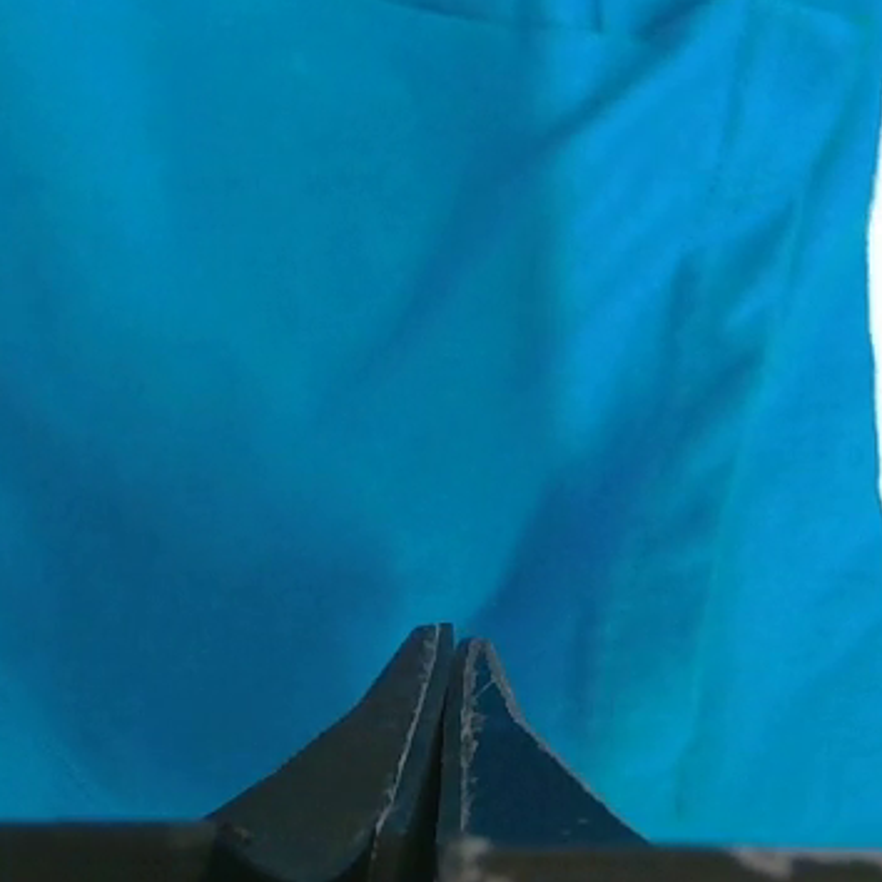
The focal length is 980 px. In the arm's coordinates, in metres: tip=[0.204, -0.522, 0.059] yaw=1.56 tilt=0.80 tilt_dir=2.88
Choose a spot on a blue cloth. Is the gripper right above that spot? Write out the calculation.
Blue cloth: pixel (200, 315)
Going straight down, the gripper lands at: (417, 616)
Gap right in the picture ≈ -0.037 m
Gap up in the picture ≈ 0.054 m
Picture right, in the arm's axes = (cos(yaw), sin(yaw)) = (cos(1.56), sin(1.56)) = (0.011, 1.000)
Picture up, in the arm's axes = (-sin(yaw), cos(yaw)) = (-1.000, 0.011)
Move = gap right × picture right + gap up × picture up = -0.037 × (0.011, 1.000) + 0.054 × (-1.000, 0.011) = (-0.054, -0.036) m
New position = tip + move = (0.204, -0.522) + (-0.054, -0.036) = (0.150, -0.558) m
Length of the move = √((-0.054)² + (-0.036)²) = 0.065 m
Lined up (within 0.02 m)? 0.065 ≥ 0.02, so no
